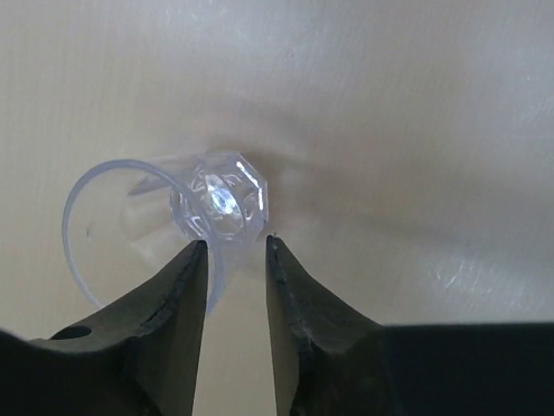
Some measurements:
<question>Report the point-to-point distance between the surface at [542, 187] and the surface at [162, 306]. Roughly is fine. Answer in a sentence.</question>
<answer>It's about 0.15 m.</answer>
<question>Find the distance between the surface at [452, 388] and the surface at [80, 222]. Roughly is fine. Tell me briefly.</question>
<answer>Around 0.25 m.</answer>
<question>Please report the distance between the lens and the surface at [452, 388]. Roughly is fine. Tell me briefly.</question>
<answer>Roughly 0.03 m from the viewpoint.</answer>
<question>Estimate the distance between the camera and the surface at [199, 72]. Roughly is fine. Tell me briefly.</question>
<answer>About 0.20 m from the camera.</answer>
<question>Where along the depth axis is the surface at [221, 225], counting from the camera? Roughly is fine. Answer in a sentence.</question>
<answer>The surface at [221, 225] sits about 0.21 m away.</answer>
<question>Between the surface at [321, 70] and the surface at [221, 225], what's the distance? Roughly is fine. Tell me briefly.</question>
<answer>Best guess: 0.09 m.</answer>
<question>Report the depth value at the surface at [80, 222]. Roughly is fine. Tell me briefly.</question>
<answer>Close to 0.25 m.</answer>
